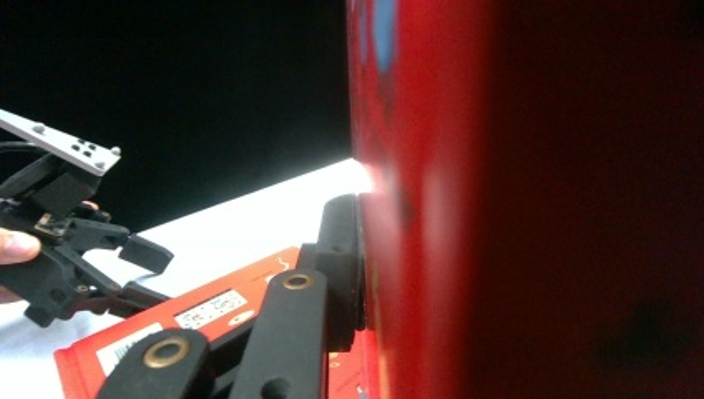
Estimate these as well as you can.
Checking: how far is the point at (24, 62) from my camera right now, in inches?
24.7 inches.
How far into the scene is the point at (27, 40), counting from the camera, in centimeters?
62.4 centimeters.
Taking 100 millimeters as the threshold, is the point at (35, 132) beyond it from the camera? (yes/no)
Yes.
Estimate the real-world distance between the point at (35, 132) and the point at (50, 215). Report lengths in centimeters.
5.4 centimeters.
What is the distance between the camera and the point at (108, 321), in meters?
0.276 meters.
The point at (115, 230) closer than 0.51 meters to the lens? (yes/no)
Yes.
